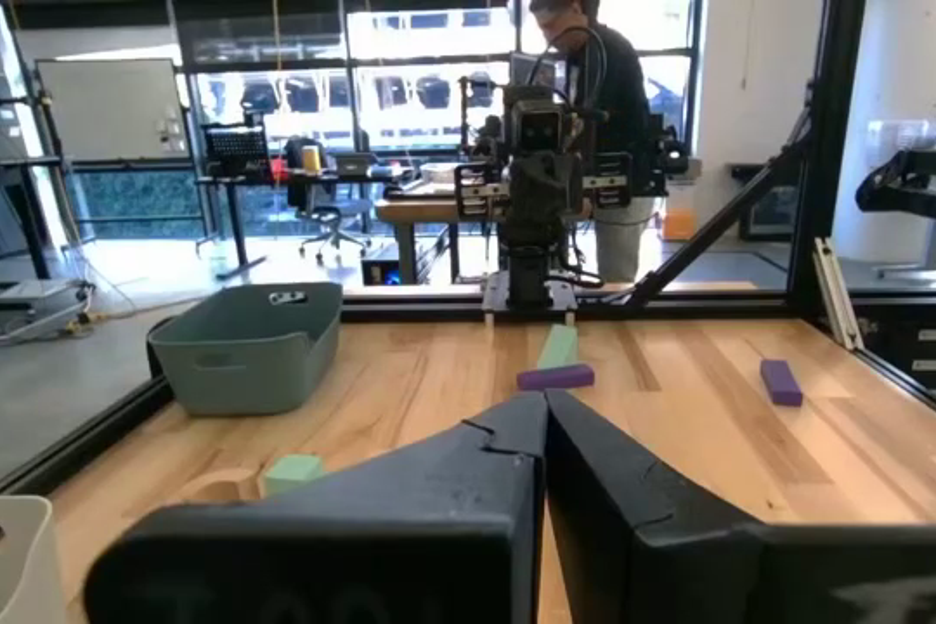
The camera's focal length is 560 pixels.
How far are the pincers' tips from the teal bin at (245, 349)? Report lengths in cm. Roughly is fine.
Approximately 44 cm.
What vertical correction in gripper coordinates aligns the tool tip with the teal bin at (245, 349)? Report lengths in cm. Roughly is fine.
Down 14 cm.
